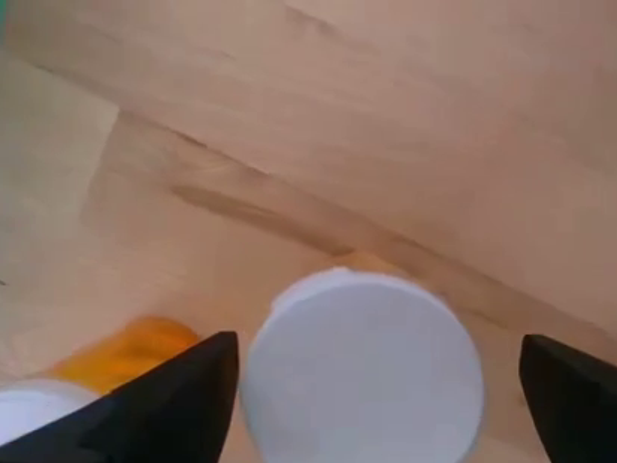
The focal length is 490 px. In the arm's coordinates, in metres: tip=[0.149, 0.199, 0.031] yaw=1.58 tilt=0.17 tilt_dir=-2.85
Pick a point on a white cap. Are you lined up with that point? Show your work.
White cap: pixel (362, 383)
Going straight down, the gripper lands at: (385, 348)
Error right in the picture ≈ -0.006 m
Error up in the picture ≈ 0.001 m
Picture right, in the arm's axes = (cos(yaw), sin(yaw)) = (cos(1.58), sin(1.58)) = (-0.009, 1.000)
Picture up, in the arm's axes = (-sin(yaw), cos(yaw)) = (-1.000, -0.009)
Move = error right × picture right + error up × picture up = -0.006 × (-0.009, 1.000) + 0.001 × (-1.000, -0.009) = (-0.001, -0.006) m
Target = tip + move = (0.149, 0.199) + (-0.001, -0.006) = (0.148, 0.193) m
Distance to move = √((-0.001)² + (-0.006)²) = 0.006 m
Lined up (within 0.02 m)? 0.006 < 0.02, so yes
